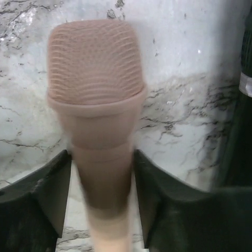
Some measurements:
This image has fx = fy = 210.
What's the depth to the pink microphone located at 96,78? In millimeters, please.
Approx. 107 mm.
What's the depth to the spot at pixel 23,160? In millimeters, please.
Approx. 150 mm.
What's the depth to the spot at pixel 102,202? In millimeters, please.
Approx. 139 mm.
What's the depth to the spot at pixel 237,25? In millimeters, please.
Approx. 119 mm.
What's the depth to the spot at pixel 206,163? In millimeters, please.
Approx. 159 mm.
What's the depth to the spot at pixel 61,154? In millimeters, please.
Approx. 129 mm.
